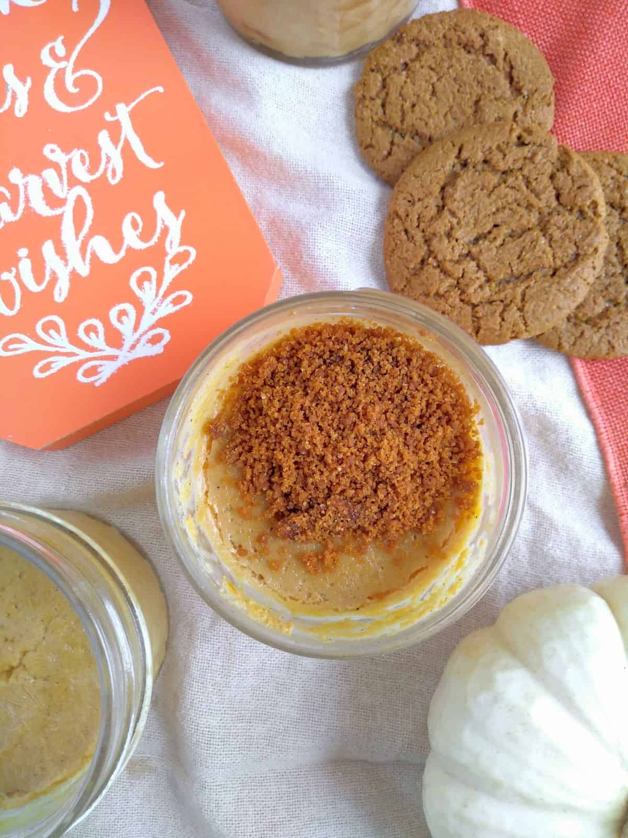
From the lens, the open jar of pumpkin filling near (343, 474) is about 244 mm away.
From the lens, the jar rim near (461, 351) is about 253 mm away.
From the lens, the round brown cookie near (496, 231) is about 281 mm away.
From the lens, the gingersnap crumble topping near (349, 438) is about 244 mm away.
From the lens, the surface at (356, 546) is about 251 mm away.
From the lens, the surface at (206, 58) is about 289 mm away.
